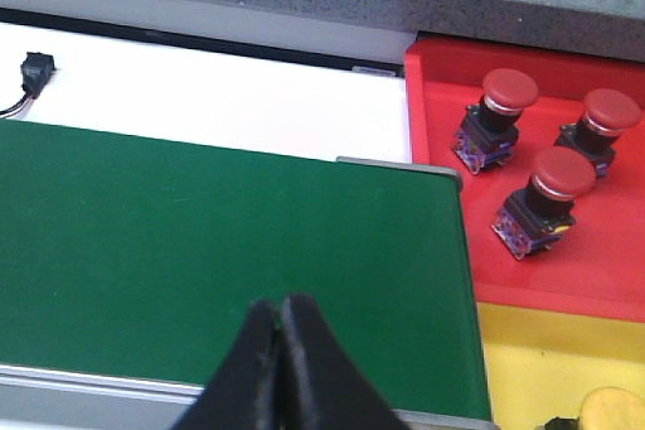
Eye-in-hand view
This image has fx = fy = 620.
1. For alignment with the gripper, which side of the frame should the red button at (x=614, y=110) be shifted toward?
Left.
2. In this view, is the red tray at (x=616, y=266) located to the left of the fingertips? Answer yes or no.
No.
3. Assuming the red button stays put, should the red tray at (x=616, y=266) be carried down or up in the picture to reach it?
Up.
4. After a forward step of 500 mm, would the gripper's fingertips sit short of the red tray at (x=616, y=266)? Answer yes or no.
No.
5. Suppose the gripper extends 170 mm forward. Do the fingertips end up short of the point level with the red button? Answer yes or no.
Yes.
